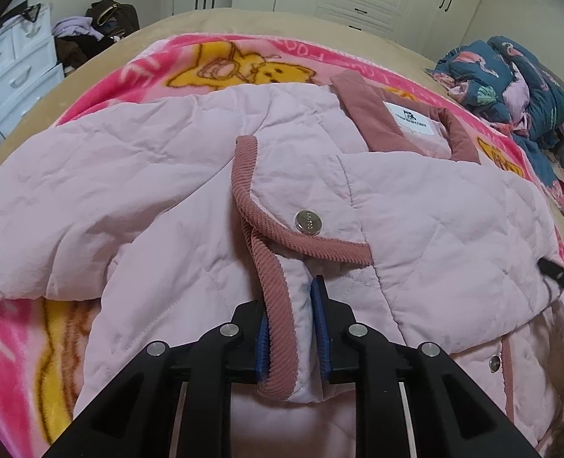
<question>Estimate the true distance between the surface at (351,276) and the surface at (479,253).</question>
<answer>105 millimeters</answer>
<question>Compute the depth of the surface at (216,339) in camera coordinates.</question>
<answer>73 millimeters</answer>
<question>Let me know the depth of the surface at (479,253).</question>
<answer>125 millimeters</answer>
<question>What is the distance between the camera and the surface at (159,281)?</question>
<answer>103 millimeters</answer>
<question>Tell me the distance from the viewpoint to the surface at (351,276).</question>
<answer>113 millimeters</answer>
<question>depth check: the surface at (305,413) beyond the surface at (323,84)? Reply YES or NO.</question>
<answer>NO</answer>
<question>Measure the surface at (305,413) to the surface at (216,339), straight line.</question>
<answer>61 millimeters</answer>
